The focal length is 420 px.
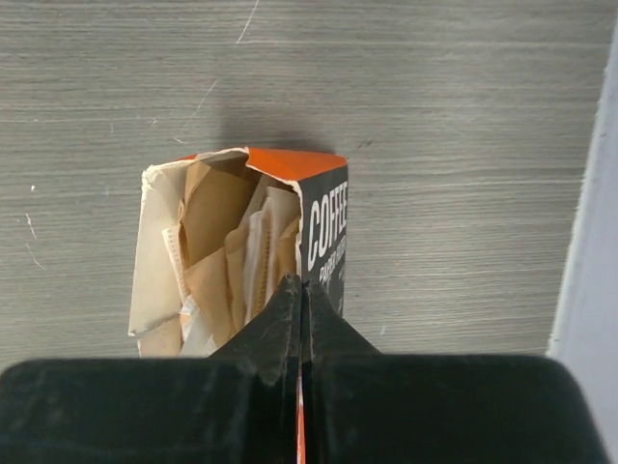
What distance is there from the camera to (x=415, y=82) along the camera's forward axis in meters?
0.265

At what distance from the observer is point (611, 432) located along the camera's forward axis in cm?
32.9

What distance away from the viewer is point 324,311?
0.108 m

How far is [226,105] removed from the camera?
0.256 meters

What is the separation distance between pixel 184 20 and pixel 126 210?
120mm

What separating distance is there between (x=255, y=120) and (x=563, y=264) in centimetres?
25.2

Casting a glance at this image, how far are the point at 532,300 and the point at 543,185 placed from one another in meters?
0.091

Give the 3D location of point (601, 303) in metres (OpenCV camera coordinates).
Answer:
(0.234, 0.057, 0.329)

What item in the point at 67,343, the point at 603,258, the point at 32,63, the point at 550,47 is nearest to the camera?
the point at 32,63

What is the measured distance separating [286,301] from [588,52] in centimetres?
27.9

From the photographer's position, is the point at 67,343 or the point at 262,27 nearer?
the point at 262,27

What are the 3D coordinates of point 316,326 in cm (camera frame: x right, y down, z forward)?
(0.2, 2.2, 9.7)

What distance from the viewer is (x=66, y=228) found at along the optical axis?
0.876 ft

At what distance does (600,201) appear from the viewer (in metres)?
0.303

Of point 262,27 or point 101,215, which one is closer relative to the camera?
point 262,27

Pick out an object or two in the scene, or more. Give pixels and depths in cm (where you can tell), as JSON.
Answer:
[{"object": "coffee filters", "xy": [215, 242], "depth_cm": 17.1}, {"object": "filter box", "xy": [327, 225]}]

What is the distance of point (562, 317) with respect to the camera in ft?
1.082

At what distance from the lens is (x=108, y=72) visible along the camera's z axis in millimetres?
244
